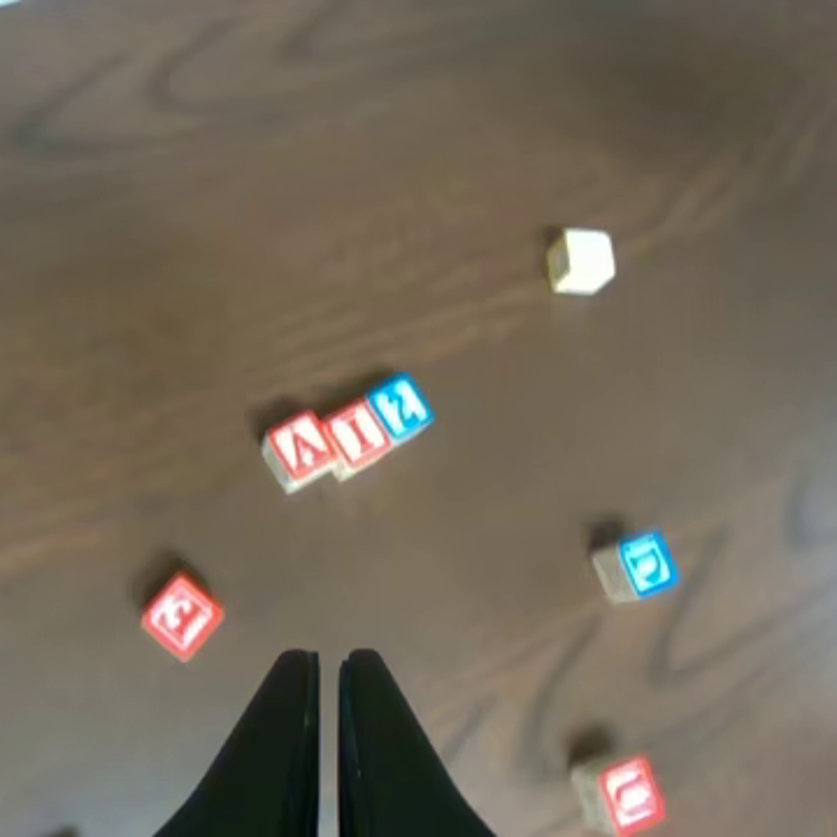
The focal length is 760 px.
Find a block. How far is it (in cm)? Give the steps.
Pixel: (182, 617)
Endpoints: (160, 643), (204, 592)
Apparent size = sqrt((204 - 160)**2 + (643 - 592)**2) = 67 px
Real size ~ 3.2 cm
Distance from the camera = focal length * real size / apparent size = 760 * 3.2 / 67 = 36.3 cm
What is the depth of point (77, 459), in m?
0.41
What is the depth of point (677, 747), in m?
0.43
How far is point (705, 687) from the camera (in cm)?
44.4
